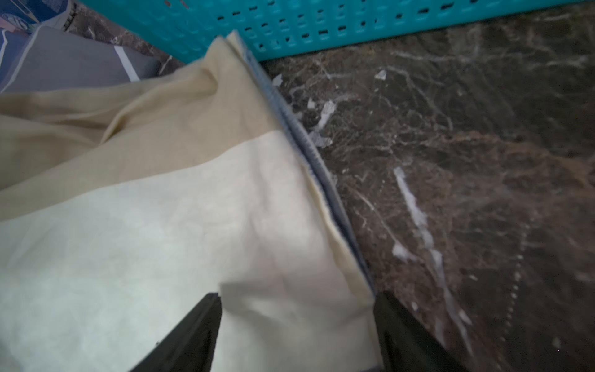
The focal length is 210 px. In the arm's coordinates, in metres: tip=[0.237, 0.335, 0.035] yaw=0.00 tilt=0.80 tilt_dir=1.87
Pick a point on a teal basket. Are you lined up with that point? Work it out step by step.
Teal basket: at (282, 27)
Spot straight below the gripper: (308, 296)
Error right in the picture ≈ -0.005 m
Error up in the picture ≈ 0.145 m
Picture right, in the arm's axes = (cos(yaw), sin(yaw)) = (cos(0.00), sin(0.00)) = (1.000, 0.000)
Picture up, in the arm's axes = (-sin(yaw), cos(yaw)) = (0.000, 1.000)
Move = error right × picture right + error up × picture up = -0.005 × (1.000, 0.000) + 0.145 × (0.000, 1.000) = (-0.005, 0.145) m
New position = tip + move = (0.237, 0.335) + (-0.005, 0.145) = (0.232, 0.480) m
Length of the move = √((-0.005)² + 0.145²) = 0.145 m
Lined up (within 0.02 m)? 0.145 ≥ 0.02, so no
